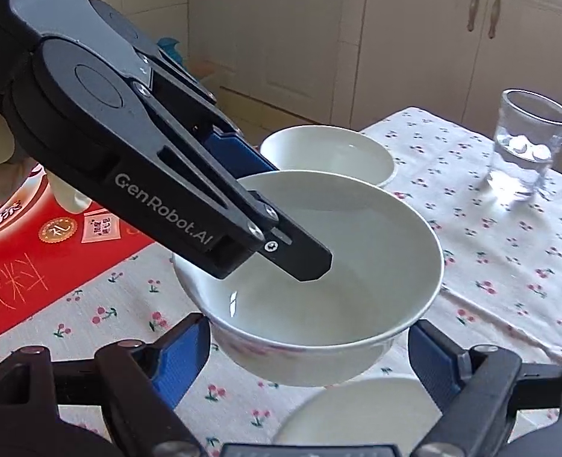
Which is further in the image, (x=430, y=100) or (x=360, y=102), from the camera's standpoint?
(x=360, y=102)

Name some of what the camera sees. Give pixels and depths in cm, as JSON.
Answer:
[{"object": "small white plate", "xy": [355, 408], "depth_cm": 21.7}, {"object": "red carton", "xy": [12, 287], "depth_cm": 32.6}]

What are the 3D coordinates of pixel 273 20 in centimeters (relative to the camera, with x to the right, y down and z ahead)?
(-3.3, -72.2, 144.9)

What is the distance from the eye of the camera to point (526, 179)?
1.327 feet

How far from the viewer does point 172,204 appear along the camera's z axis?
10.6cm

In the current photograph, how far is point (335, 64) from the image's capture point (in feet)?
4.51

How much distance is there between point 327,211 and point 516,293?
0.21 m

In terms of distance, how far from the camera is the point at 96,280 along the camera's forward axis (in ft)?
1.02

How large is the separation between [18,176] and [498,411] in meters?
0.15

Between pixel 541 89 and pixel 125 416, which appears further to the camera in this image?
pixel 541 89

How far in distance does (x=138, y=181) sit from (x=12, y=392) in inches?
2.15

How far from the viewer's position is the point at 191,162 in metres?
0.12

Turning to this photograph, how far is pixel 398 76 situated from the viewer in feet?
4.08

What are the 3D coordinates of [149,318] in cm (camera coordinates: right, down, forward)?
(-8.8, 6.0, 28.6)

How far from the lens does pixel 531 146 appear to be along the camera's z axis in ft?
1.25

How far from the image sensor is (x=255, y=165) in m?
0.22

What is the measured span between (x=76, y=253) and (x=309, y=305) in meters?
0.26

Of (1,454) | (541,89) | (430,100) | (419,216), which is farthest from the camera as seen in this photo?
(430,100)
